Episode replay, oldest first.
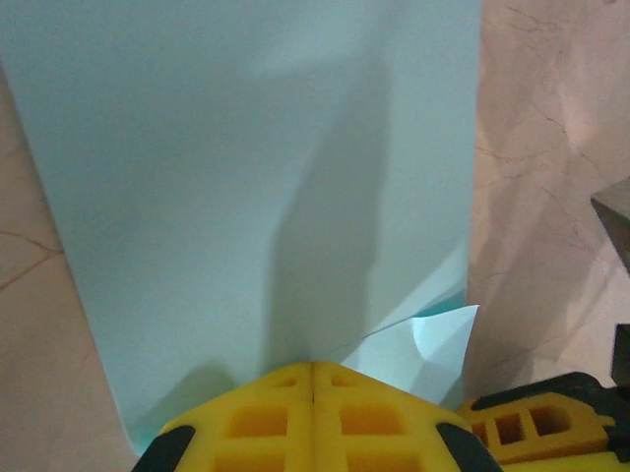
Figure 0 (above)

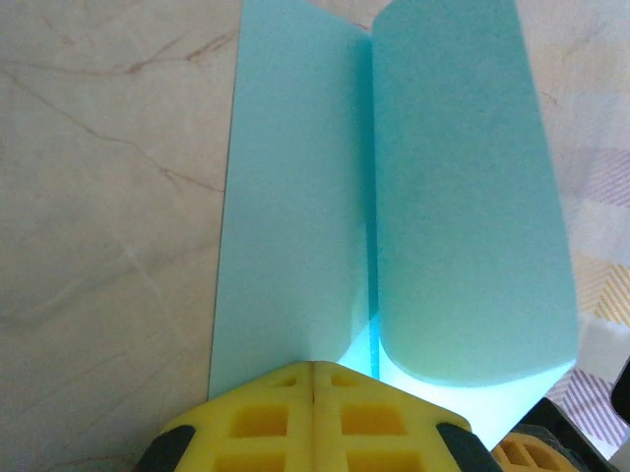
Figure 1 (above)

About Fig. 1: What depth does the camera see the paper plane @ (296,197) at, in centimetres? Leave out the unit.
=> 7.6
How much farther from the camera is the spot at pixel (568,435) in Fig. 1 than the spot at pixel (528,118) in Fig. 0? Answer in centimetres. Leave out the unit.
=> 3.2
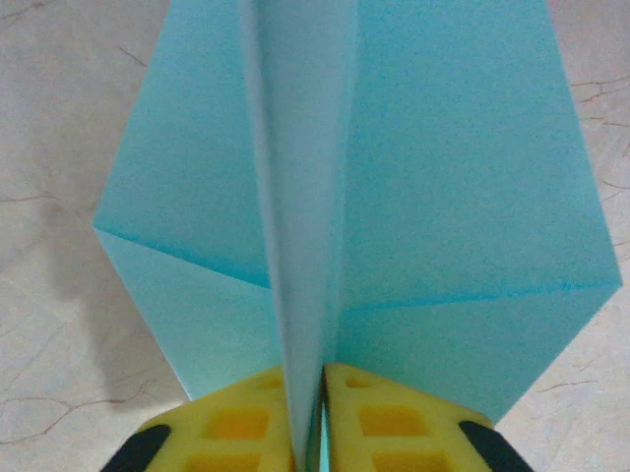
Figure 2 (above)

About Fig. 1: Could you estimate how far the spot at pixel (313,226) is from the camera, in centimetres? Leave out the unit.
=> 8.1
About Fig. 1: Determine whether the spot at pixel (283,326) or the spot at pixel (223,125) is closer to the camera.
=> spot at pixel (223,125)
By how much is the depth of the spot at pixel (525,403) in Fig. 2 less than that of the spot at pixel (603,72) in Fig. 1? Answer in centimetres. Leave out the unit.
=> 10.7
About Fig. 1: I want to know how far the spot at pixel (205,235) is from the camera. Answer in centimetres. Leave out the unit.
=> 6.4
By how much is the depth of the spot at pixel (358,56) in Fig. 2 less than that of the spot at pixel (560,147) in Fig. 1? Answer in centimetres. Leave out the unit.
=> 11.6
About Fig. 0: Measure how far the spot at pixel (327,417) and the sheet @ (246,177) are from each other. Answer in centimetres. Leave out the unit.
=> 4.7
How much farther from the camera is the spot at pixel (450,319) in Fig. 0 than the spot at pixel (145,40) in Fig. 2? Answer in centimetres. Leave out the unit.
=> 4.4
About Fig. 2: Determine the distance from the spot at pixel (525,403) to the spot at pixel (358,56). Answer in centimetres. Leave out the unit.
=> 10.7
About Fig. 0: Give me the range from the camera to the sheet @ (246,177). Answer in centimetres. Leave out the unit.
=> 7.7
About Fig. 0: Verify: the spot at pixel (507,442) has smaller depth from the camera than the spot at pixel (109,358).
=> No
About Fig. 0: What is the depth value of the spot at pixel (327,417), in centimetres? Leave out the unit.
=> 6.6
